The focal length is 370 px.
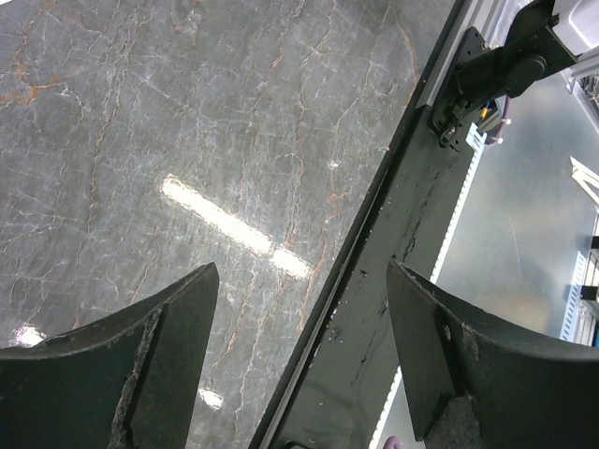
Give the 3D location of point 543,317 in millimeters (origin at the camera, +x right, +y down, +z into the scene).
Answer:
(404, 156, 616)

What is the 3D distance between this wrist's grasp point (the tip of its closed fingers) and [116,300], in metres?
0.202

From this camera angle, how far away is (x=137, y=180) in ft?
0.973

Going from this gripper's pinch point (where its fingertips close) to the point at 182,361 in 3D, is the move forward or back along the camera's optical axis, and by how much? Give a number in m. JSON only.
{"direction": "back", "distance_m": 0.042}

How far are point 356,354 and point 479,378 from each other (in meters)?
0.350

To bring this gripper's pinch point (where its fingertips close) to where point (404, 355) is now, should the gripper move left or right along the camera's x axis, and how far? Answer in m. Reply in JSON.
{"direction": "right", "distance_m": 0.035}

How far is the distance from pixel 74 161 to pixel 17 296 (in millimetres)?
103

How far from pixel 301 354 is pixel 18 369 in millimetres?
342

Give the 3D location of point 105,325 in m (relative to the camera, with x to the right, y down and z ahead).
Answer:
(-0.047, 0.024, 0.086)

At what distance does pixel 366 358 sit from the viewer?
1.339 ft

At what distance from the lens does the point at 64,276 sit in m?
0.266

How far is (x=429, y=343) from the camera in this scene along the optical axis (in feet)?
0.322

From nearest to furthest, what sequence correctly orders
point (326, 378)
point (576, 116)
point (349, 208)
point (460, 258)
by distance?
point (326, 378), point (349, 208), point (460, 258), point (576, 116)

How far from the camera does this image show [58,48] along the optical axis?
0.896 ft

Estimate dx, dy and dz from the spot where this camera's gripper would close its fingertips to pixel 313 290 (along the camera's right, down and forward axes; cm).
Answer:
(1.0, 4.8, 23.0)

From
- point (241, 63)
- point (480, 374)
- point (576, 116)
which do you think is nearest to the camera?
point (480, 374)

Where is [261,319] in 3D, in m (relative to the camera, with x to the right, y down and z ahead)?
(-0.041, 0.089, 0.347)

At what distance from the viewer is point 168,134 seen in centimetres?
31.2

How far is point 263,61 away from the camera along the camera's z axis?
365 millimetres

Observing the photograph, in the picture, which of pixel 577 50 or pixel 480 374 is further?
pixel 577 50

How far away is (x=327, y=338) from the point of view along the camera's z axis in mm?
384

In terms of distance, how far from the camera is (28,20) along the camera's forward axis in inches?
10.41

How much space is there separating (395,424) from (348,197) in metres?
0.269

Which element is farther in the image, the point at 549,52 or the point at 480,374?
the point at 549,52

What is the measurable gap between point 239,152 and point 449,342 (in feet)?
0.966

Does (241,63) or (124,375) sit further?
(241,63)

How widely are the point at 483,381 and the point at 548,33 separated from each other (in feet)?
1.496
